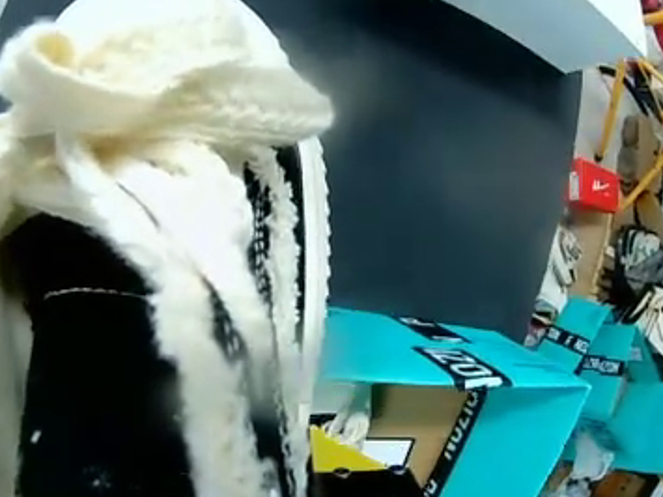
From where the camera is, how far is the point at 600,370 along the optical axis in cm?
105.8

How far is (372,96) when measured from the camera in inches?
14.22

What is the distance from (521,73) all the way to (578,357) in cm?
103.8

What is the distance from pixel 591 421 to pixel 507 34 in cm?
126.2

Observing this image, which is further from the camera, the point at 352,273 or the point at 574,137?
the point at 574,137

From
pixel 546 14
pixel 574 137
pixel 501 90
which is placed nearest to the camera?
pixel 546 14

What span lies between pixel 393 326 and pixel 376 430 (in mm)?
145

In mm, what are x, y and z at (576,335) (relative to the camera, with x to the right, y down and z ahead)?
(842, 268, 1130)

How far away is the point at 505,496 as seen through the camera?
0.328 meters

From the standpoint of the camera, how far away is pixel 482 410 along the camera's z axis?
1.334ft

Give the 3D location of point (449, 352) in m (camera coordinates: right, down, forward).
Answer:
(0.094, 0.080, 0.294)

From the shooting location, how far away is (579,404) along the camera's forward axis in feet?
0.966

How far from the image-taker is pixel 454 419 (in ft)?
1.432

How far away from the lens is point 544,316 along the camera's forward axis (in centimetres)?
132.6

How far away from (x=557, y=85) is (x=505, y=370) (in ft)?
1.273

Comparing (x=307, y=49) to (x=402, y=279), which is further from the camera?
(x=402, y=279)

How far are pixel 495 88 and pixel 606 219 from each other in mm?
1429

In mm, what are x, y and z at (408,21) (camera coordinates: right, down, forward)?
(84, -242, 362)

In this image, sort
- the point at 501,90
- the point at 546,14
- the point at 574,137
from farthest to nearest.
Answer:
the point at 574,137 > the point at 501,90 > the point at 546,14

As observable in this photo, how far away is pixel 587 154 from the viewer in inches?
55.08

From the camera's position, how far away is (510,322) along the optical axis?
448 millimetres

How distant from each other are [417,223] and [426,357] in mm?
161
